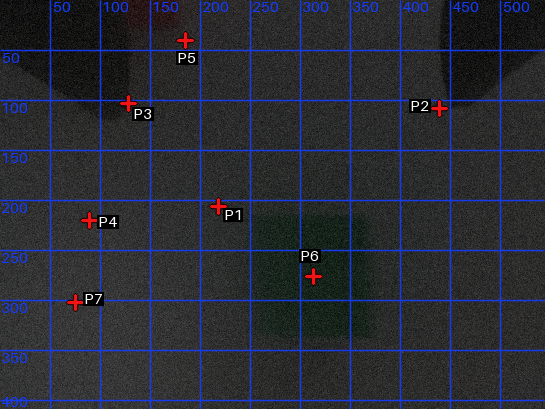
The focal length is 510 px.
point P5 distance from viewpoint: 0.276 metres
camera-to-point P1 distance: 0.274 metres
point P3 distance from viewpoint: 0.278 metres
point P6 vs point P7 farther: Point P7
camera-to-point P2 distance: 0.268 metres
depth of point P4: 0.278 metres
